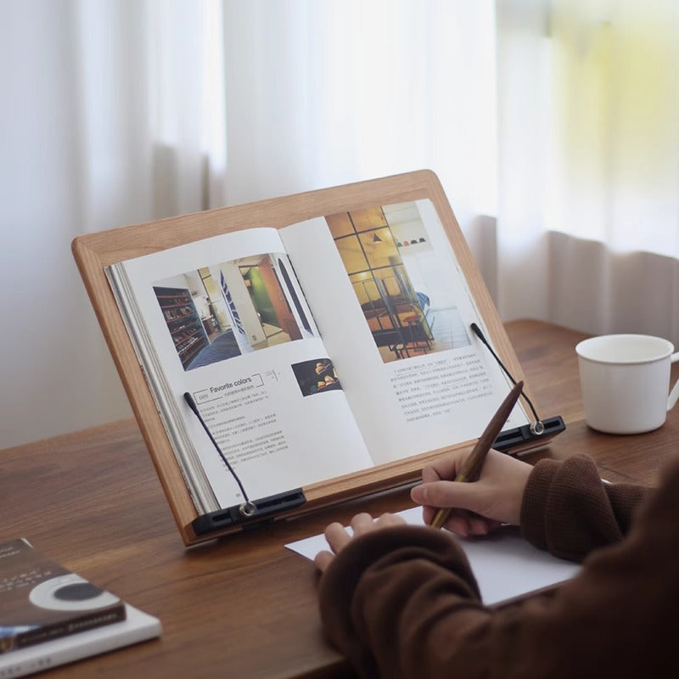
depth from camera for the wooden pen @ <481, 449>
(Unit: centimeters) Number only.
131
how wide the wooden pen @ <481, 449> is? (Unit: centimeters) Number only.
1
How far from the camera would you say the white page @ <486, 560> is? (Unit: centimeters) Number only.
126
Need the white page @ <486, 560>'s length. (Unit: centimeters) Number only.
23
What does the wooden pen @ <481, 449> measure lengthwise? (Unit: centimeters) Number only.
14
